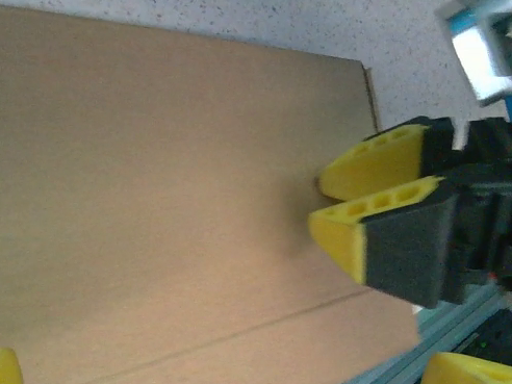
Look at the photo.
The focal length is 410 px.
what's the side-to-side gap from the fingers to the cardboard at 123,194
left 1.9in
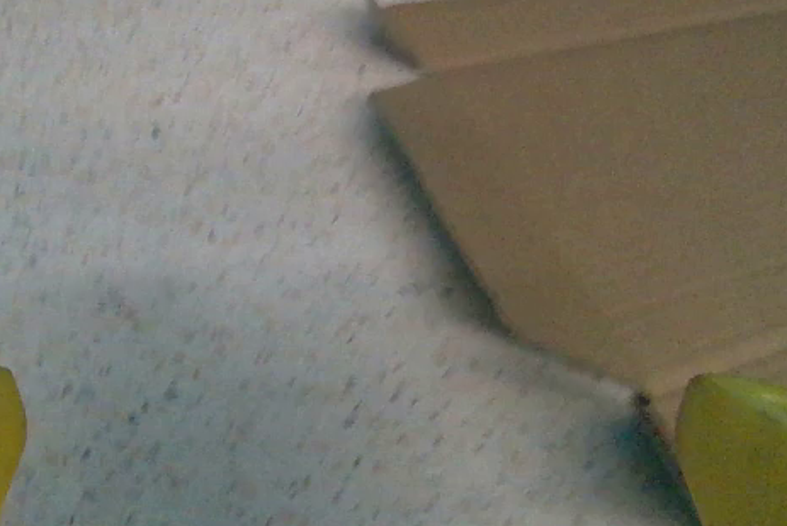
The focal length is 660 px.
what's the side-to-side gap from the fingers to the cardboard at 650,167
right 4.9in
